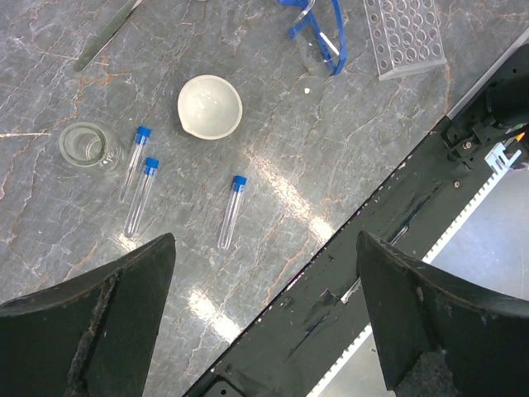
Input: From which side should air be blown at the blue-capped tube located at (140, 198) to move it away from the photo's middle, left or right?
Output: right
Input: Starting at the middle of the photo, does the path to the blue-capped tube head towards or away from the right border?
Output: away from
